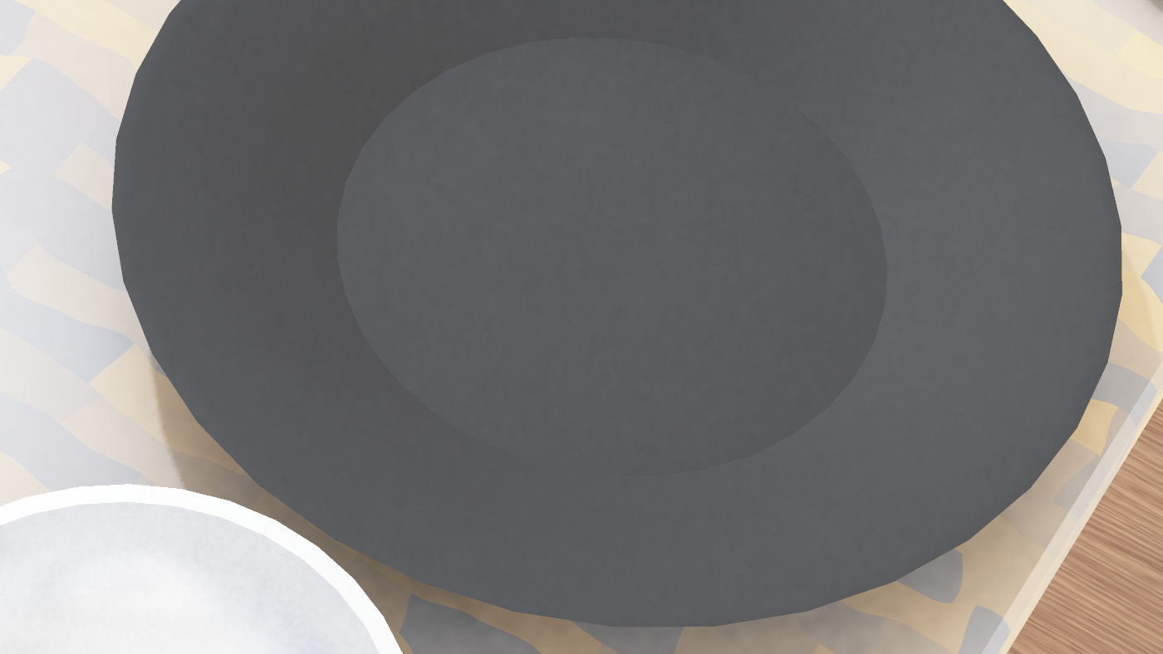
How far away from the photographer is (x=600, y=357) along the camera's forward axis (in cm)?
41.6

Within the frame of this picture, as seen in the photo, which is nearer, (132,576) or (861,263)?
(132,576)

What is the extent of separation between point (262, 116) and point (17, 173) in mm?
43

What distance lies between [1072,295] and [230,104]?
5.69 inches

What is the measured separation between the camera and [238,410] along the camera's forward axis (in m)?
0.39

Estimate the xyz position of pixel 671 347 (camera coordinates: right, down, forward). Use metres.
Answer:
(0.015, 0.003, 0.419)

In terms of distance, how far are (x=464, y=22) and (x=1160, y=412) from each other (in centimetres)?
94.2

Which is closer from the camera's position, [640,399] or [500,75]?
[640,399]

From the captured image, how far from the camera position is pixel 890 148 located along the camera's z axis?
1.460 ft

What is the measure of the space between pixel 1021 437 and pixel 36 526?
0.500ft

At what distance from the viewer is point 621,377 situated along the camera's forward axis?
1.359 feet

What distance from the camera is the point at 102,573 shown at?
0.38 meters

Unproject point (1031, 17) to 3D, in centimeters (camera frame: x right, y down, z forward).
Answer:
(8.5, -5.9, 47.7)

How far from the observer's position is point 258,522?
0.37 metres

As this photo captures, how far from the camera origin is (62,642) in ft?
1.23

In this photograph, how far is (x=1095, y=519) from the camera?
1.29 metres

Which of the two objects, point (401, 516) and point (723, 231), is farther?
point (723, 231)
